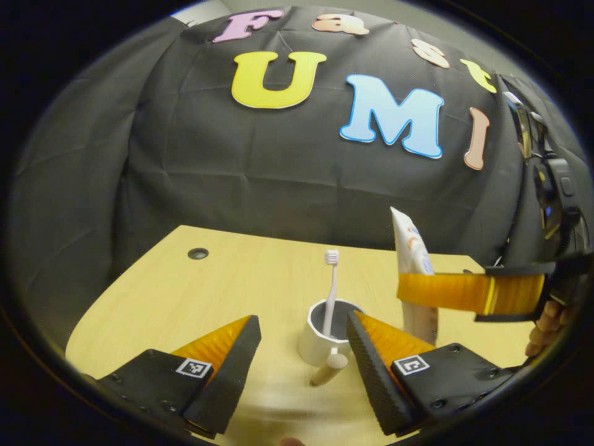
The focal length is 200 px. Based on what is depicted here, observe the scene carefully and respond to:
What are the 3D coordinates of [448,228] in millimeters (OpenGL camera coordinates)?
(702, -25, -719)

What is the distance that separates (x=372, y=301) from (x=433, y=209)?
54.3 centimetres

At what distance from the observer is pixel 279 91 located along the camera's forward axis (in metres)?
0.477

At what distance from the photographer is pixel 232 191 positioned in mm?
605

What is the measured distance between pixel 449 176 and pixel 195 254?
946 mm

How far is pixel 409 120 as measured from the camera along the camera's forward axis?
1.646ft

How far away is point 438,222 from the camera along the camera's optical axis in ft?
2.282

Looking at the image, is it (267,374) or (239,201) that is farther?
(239,201)

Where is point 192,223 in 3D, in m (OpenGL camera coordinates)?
(-0.384, -0.002, -0.654)

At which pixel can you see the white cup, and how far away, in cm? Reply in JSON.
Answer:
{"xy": [325, 341], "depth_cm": 19.6}

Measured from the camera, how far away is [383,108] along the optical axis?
0.480 m

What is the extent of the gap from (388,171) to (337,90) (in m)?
0.343

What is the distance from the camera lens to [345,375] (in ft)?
0.691

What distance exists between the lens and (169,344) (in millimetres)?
212

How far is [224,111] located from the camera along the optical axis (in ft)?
1.619

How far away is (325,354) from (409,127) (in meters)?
0.728

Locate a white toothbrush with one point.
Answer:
(331,291)
